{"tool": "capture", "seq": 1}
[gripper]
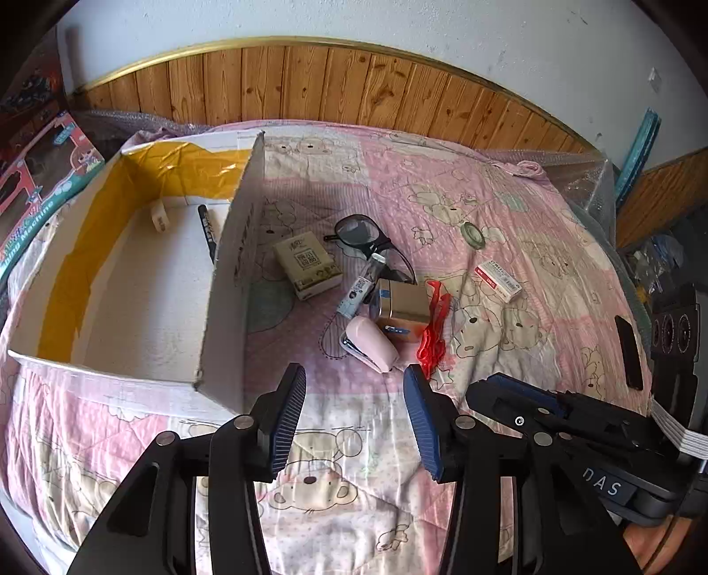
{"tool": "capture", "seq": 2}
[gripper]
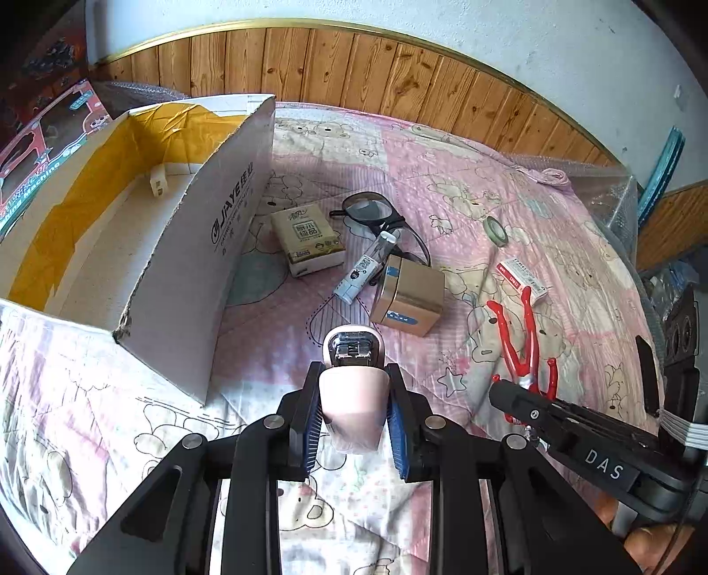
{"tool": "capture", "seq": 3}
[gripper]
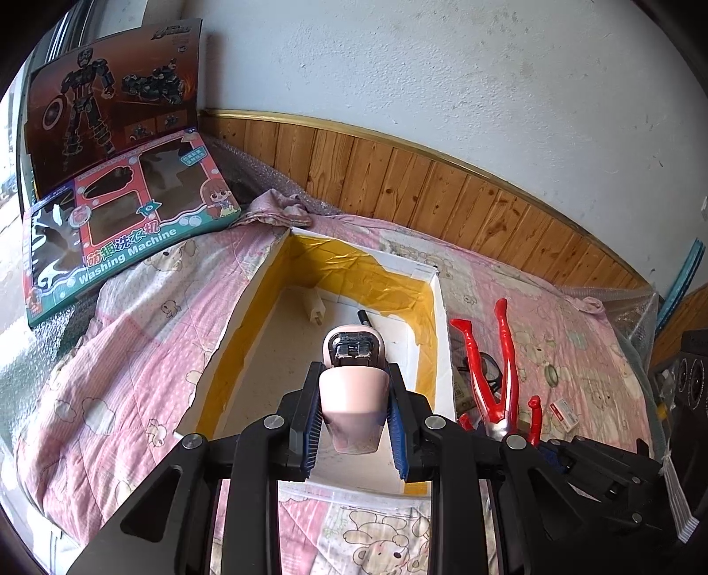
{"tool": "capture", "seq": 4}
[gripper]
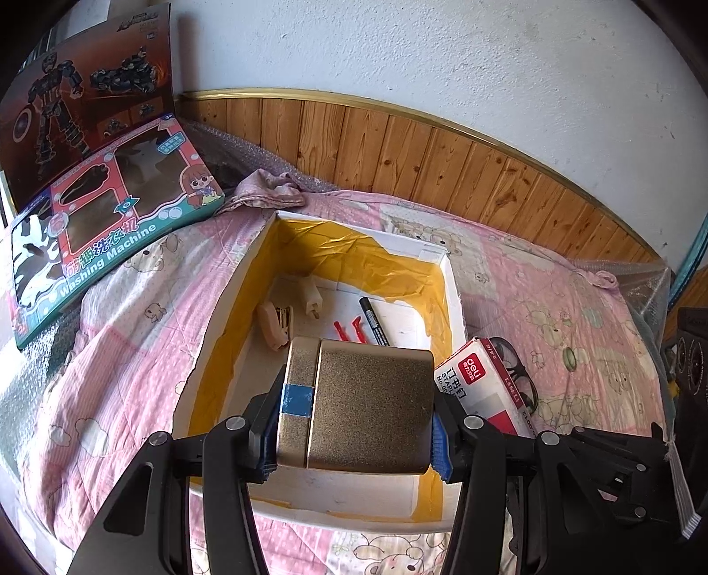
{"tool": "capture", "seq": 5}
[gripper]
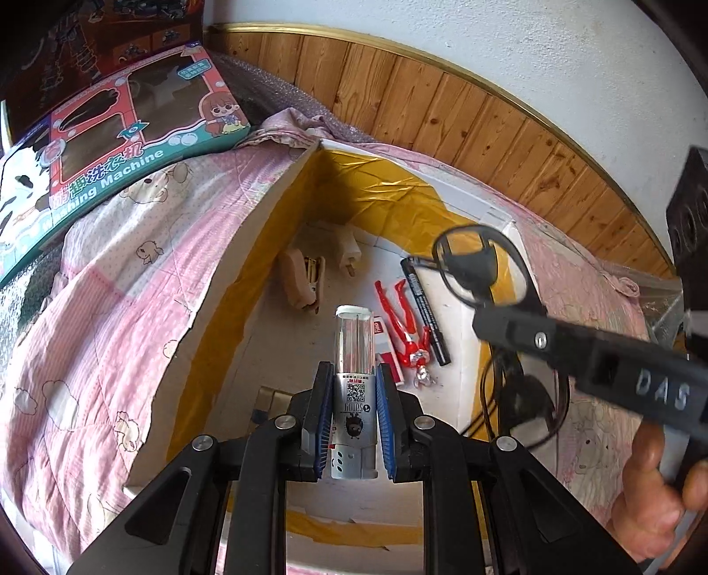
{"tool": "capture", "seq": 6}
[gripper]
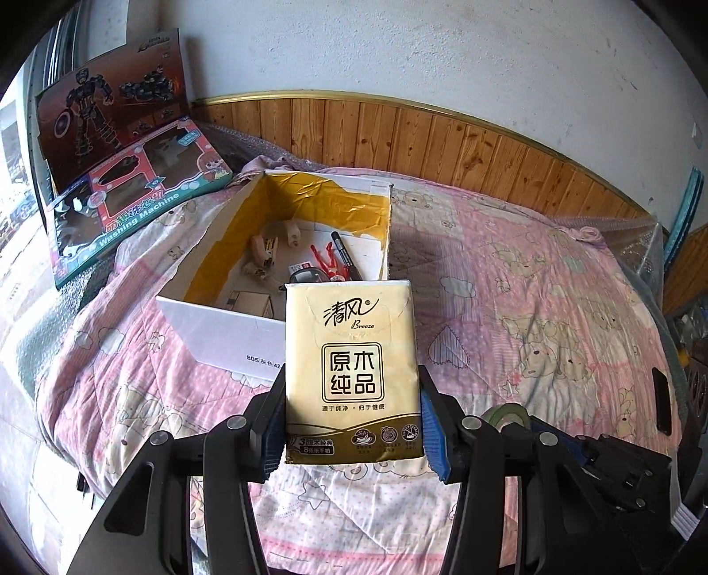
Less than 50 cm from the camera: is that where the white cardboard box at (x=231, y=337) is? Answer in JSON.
{"value": true}

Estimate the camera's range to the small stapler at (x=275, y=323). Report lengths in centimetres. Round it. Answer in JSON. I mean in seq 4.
{"value_cm": 32}

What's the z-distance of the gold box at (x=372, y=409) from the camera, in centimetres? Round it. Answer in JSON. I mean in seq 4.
{"value_cm": 8}

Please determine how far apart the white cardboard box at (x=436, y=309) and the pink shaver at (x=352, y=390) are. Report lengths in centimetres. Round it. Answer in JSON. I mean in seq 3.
{"value_cm": 28}

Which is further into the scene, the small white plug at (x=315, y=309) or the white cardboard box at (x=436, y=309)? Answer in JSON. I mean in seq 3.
{"value": "small white plug"}

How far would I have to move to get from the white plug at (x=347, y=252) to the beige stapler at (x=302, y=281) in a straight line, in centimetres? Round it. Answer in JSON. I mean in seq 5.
{"value_cm": 6}

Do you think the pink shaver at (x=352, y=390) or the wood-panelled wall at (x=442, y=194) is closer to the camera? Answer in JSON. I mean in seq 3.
{"value": "pink shaver"}

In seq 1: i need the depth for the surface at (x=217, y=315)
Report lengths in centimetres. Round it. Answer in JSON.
{"value_cm": 16}

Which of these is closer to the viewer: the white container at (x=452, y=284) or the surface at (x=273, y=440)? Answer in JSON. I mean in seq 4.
{"value": "surface at (x=273, y=440)"}

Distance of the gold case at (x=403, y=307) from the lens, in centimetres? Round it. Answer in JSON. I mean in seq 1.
{"value_cm": 26}

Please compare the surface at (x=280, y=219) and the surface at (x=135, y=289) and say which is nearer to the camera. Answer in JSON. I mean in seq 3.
{"value": "surface at (x=135, y=289)"}

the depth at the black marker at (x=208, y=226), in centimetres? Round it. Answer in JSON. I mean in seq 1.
{"value_cm": 32}

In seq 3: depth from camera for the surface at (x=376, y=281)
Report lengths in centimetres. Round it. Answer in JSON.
{"value_cm": 42}

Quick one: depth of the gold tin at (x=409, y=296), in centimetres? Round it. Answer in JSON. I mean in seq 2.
{"value_cm": 21}

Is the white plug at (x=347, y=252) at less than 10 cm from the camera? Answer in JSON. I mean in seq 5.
{"value": false}

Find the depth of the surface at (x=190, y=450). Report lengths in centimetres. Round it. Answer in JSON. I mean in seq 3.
{"value_cm": 6}

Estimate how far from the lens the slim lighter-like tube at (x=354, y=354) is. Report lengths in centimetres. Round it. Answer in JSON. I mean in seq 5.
{"value_cm": 12}

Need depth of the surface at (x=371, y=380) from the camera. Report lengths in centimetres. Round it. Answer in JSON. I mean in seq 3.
{"value_cm": 9}

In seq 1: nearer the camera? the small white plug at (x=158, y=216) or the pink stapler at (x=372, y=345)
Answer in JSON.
{"value": "pink stapler"}

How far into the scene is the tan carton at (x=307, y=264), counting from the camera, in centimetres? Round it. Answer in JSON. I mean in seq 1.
{"value_cm": 29}

